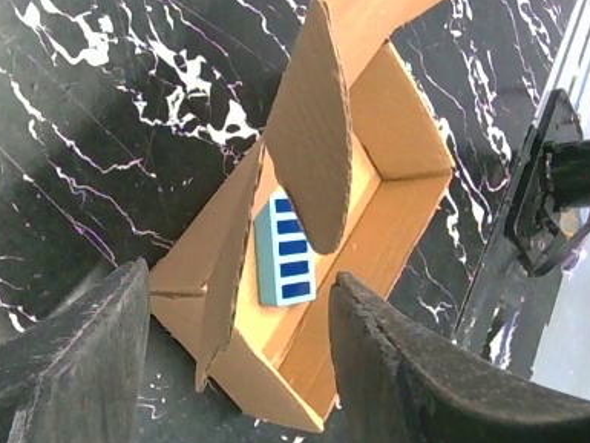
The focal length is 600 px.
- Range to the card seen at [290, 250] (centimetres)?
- 30.7 cm
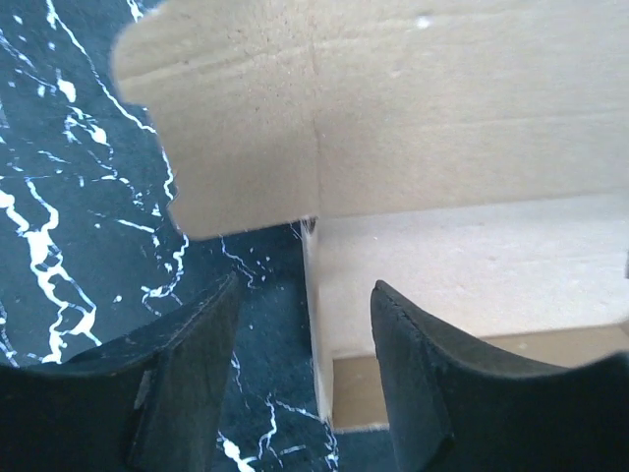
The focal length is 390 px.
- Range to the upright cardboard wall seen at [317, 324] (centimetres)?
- 21.0 cm
